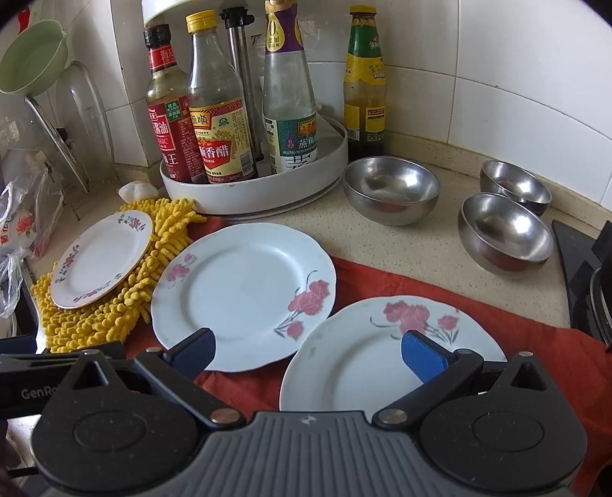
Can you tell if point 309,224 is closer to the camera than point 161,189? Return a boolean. true
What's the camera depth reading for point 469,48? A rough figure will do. That's 29 centimetres.
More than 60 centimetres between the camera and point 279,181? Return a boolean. false
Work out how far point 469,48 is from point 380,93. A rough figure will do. That's roughly 18 centimetres.
